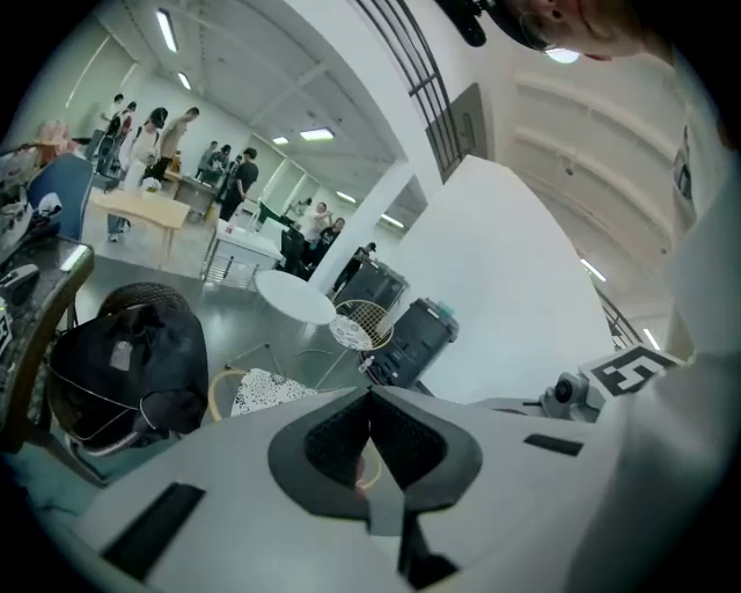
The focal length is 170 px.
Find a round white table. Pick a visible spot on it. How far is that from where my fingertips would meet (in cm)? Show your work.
Where the fingertips would meet: pixel (383, 380), depth ≈ 11.0 cm
Round white table: pixel (295, 298), depth ≈ 91.4 cm
Forward = object depth - fingertip depth = 91.4 - 11.0 = 80.4 cm
Right of the fingertips ≈ -41.8 cm
Down from the fingertips ≈ -6.1 cm
Straight-line distance = √(forward² + right² + down²) = √(80.4² + (-41.8)² + (-6.1)²) = 90.8 cm
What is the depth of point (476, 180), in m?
2.54
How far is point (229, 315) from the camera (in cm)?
133.1
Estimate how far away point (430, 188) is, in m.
2.77
